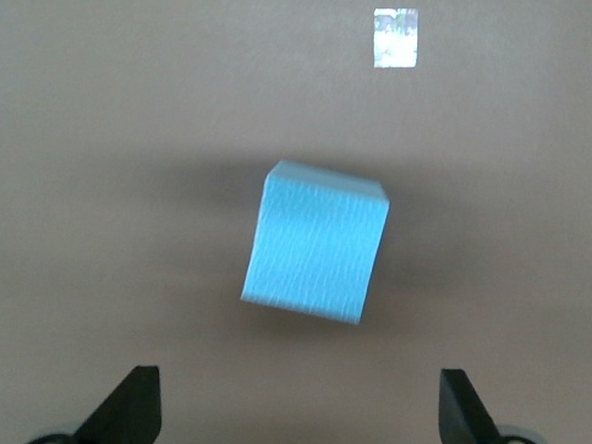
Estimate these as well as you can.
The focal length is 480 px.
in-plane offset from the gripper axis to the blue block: 0.5 centimeters to the right / 4.4 centimeters up
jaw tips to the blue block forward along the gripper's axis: 7.3 centimeters
